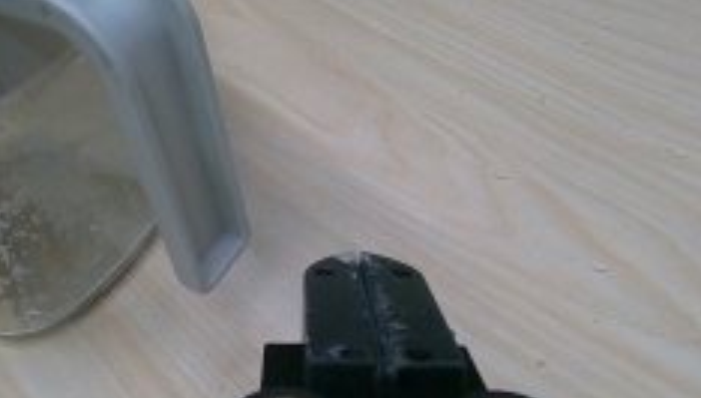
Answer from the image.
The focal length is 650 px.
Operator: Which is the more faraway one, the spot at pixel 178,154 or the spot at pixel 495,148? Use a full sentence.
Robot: When the spot at pixel 178,154 and the spot at pixel 495,148 are compared by camera distance, the farther is the spot at pixel 495,148.
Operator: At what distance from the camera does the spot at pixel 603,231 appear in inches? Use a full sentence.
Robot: Along the camera's viewing axis, the spot at pixel 603,231 is 7.7 inches out.
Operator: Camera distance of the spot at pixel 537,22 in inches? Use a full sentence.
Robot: The spot at pixel 537,22 is at a depth of 10.9 inches.
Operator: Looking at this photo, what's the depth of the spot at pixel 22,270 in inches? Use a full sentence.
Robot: The camera sees the spot at pixel 22,270 at a depth of 5.8 inches.
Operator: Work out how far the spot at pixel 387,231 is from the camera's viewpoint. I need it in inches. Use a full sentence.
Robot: The spot at pixel 387,231 appears at a camera distance of 7.6 inches.
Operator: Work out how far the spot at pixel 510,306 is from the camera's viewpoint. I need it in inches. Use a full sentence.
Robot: The range from the camera to the spot at pixel 510,306 is 6.9 inches.
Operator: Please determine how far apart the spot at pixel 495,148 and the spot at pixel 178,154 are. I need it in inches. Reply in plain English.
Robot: Straight-line distance, the spot at pixel 495,148 to the spot at pixel 178,154: 4.8 inches.
